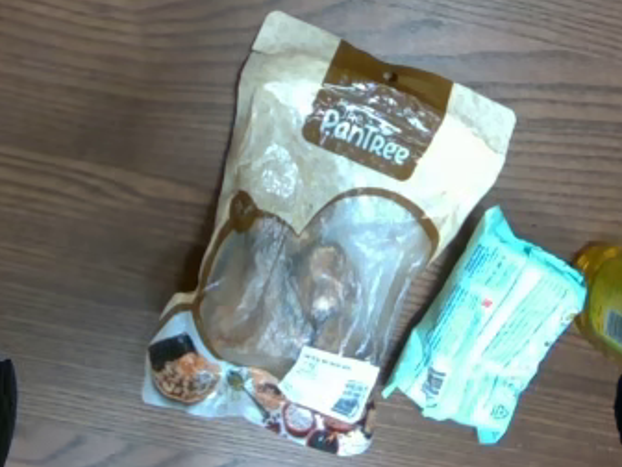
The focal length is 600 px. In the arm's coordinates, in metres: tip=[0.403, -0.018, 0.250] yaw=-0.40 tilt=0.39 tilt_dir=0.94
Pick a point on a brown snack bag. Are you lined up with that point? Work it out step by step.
Brown snack bag: at (369, 143)
Going straight down, the gripper lands at: (256, 196)
Offset right in the image ≈ 0.063 m
Offset up in the image ≈ 0.028 m
Image right, in the arm's axes = (cos(yaw), sin(yaw)) = (cos(-0.40), sin(-0.40)) = (0.921, -0.389)
Image up, in the arm's axes = (-sin(yaw), cos(yaw)) = (0.389, 0.921)
Move = offset right · image right + offset up · image up = 0.063 · (0.921, -0.389) + 0.028 · (0.389, 0.921) = (0.069, 0.001) m
Target = tip + move = (0.403, -0.018) + (0.069, 0.001) = (0.472, -0.017) m
Distance to move = √(0.069² + 0.001²) = 0.069 m
Lined up (within 0.02 m)? 0.069 ≥ 0.02, so no
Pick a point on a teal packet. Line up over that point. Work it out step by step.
Teal packet: at (504, 310)
Going straight down, the gripper lands at: (256, 196)
Offset right in the image ≈ 0.140 m
Offset up in the image ≈ -0.066 m
Image right, in the arm's axes = (cos(yaw), sin(yaw)) = (cos(-0.40), sin(-0.40)) = (0.921, -0.389)
Image up, in the arm's axes = (-sin(yaw), cos(yaw)) = (0.389, 0.921)
Move = offset right · image right + offset up · image up = 0.140 · (0.921, -0.389) + (-0.066) · (0.389, 0.921) = (0.103, -0.115) m
Target = tip + move = (0.403, -0.018) + (0.103, -0.115) = (0.506, -0.133) m
Distance to move = √(0.103² + (-0.115)²) = 0.154 m
Lined up before moving (within 0.02 m)? 0.154 ≥ 0.02, so no
